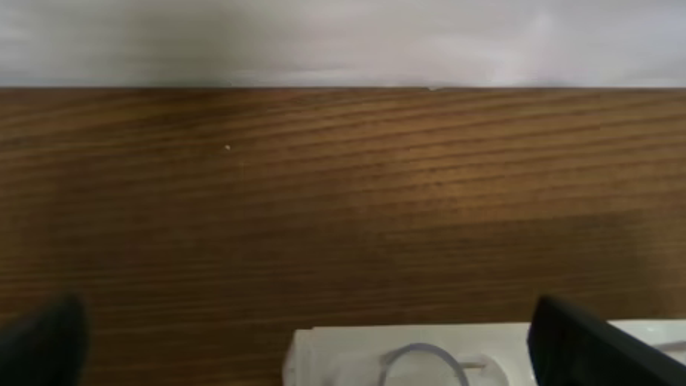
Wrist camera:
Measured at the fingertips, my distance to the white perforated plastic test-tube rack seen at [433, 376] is 5 cm.
